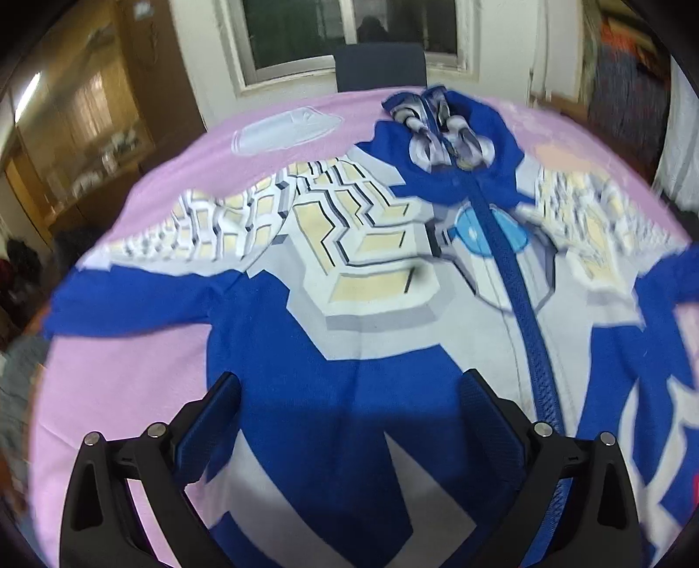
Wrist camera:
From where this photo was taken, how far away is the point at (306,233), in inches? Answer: 6.8 inches from the camera.
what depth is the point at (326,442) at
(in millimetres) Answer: I'd estimate 100 millimetres.
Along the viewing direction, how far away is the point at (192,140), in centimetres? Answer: Roughly 95.2 centimetres from the viewpoint.
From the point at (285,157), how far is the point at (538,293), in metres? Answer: It's about 0.278 metres.
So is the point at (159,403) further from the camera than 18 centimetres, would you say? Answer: Nope.
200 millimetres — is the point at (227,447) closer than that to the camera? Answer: Yep.
